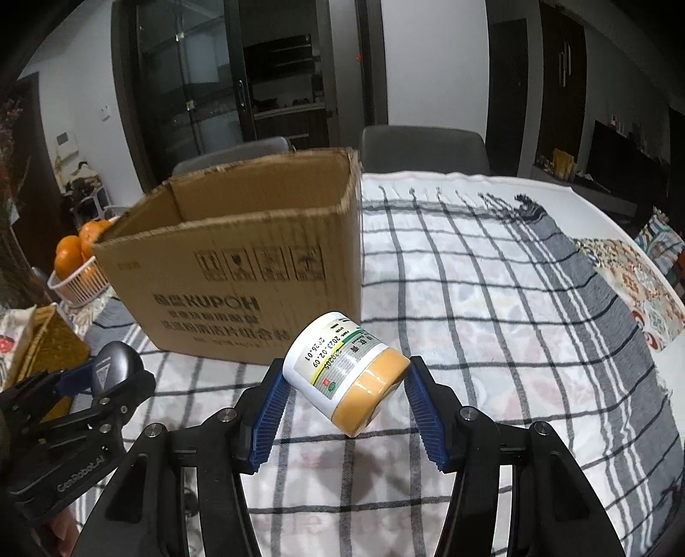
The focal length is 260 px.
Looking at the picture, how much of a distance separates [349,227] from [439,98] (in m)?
1.426

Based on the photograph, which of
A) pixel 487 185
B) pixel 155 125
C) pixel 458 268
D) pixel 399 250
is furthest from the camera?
pixel 155 125

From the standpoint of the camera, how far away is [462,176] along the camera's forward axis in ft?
1.827

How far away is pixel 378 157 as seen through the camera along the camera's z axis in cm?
59.5

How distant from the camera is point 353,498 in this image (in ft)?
0.485

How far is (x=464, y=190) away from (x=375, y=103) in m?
0.942

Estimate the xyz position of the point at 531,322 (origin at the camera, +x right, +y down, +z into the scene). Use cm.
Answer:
(20.7, 3.1, 24.2)

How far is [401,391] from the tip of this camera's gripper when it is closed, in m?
0.101

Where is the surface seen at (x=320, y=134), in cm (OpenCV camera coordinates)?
(-31.3, -194.6, 277.5)

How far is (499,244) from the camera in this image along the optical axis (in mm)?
350

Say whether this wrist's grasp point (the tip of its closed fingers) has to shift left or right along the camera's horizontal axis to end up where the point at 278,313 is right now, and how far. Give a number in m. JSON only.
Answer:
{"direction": "left", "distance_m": 0.046}

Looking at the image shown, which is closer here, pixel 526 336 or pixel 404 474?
pixel 404 474

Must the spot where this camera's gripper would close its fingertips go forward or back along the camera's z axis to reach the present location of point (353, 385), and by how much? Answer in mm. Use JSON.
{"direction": "back", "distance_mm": 44}

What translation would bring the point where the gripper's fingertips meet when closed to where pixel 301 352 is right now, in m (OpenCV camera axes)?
(-0.018, -0.015, -0.034)

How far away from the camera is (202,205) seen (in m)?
0.269

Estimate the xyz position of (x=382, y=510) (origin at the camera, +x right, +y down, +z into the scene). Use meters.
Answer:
(0.025, 0.152, 0.139)

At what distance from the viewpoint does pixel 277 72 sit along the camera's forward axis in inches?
94.05

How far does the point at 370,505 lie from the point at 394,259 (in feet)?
0.913

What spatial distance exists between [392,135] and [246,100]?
1.049 meters

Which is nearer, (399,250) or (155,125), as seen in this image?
(399,250)

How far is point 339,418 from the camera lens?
8.6 centimetres

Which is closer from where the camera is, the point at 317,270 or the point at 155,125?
the point at 317,270

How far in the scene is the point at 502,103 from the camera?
1.974m

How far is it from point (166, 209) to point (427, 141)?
2.035 feet

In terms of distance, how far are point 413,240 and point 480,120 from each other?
1.336 m

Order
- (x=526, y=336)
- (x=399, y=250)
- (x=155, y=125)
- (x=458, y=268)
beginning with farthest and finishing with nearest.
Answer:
(x=155, y=125) > (x=399, y=250) > (x=458, y=268) > (x=526, y=336)

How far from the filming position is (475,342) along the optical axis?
23.5 centimetres
